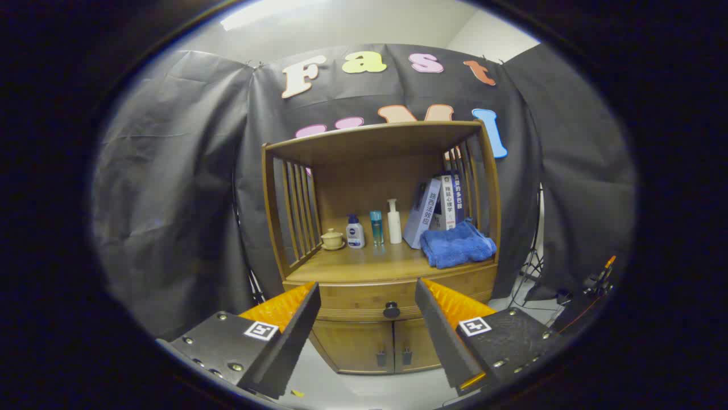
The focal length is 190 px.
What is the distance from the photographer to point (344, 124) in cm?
73.7

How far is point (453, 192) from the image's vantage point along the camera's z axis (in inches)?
21.31

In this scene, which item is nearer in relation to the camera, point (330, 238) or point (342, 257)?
point (342, 257)

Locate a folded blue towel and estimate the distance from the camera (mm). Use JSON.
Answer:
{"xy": [458, 244], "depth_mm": 401}

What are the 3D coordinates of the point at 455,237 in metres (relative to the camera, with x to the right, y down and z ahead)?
(0.236, 0.075, 0.457)

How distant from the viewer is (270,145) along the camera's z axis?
394mm

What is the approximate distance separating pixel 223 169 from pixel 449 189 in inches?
35.60

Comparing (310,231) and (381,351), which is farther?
(310,231)

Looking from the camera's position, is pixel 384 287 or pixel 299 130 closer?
pixel 384 287

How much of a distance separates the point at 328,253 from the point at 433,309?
58.1cm

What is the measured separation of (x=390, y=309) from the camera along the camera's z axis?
371 millimetres

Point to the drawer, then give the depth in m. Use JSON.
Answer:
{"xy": [364, 299], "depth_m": 0.393}

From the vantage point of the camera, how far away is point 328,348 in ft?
1.488

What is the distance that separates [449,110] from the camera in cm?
69.2

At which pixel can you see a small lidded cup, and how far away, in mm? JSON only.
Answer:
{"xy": [332, 238], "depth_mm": 661}

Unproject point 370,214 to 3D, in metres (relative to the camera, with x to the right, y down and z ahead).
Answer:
(0.010, 0.007, 0.675)

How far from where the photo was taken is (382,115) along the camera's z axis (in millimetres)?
719

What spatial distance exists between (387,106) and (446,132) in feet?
1.493

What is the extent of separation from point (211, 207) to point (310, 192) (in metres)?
0.443

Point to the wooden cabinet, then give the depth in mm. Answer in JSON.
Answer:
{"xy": [355, 344], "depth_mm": 435}

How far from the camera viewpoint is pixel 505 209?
729mm
